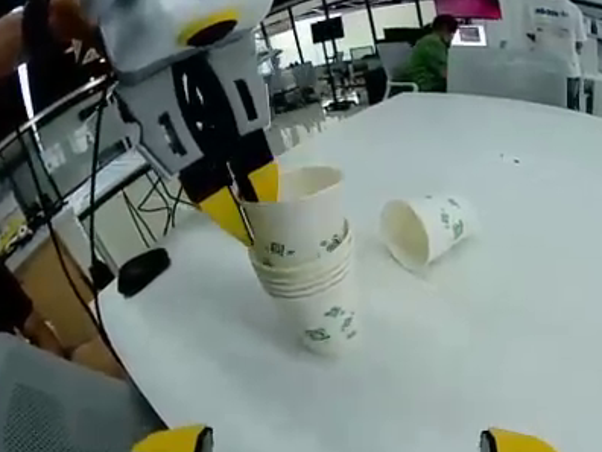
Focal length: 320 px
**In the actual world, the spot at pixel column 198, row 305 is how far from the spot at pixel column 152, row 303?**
8.6 centimetres

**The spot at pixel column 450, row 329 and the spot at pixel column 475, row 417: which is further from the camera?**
the spot at pixel column 450, row 329

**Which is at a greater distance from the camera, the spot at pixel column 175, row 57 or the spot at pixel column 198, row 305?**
the spot at pixel column 198, row 305

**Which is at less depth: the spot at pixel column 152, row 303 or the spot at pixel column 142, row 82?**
the spot at pixel column 142, row 82

